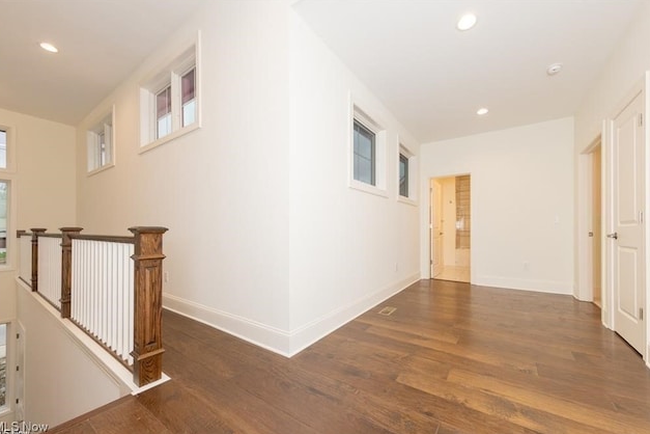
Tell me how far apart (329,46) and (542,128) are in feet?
12.7

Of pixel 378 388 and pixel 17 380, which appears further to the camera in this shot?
pixel 17 380

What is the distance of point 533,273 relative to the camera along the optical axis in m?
4.31

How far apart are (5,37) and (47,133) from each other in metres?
3.08

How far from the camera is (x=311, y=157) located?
2.30m

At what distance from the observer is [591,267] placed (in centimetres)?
367

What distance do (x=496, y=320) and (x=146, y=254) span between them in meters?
3.31

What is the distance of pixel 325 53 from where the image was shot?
252 cm

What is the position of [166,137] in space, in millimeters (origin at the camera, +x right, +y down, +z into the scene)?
(-1861, -927, 3081)

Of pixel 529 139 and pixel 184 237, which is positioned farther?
pixel 529 139

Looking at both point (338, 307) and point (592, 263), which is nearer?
point (338, 307)

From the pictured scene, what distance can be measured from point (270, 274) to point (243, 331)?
2.04 feet

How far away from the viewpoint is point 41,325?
316 centimetres

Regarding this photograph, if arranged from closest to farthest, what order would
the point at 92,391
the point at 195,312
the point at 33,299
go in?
the point at 92,391, the point at 195,312, the point at 33,299

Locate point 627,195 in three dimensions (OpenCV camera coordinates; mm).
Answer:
(2580, -180, 2287)

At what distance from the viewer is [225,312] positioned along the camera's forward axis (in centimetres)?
250

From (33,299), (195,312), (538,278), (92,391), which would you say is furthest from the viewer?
(538,278)

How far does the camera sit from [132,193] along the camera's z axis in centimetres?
372

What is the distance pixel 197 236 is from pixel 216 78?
62.6 inches

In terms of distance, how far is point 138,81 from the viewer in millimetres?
3584

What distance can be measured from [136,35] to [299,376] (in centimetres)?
392

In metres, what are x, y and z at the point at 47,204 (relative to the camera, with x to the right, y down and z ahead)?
(-5.59, -0.26, 5.26)

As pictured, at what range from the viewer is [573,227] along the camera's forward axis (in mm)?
4017
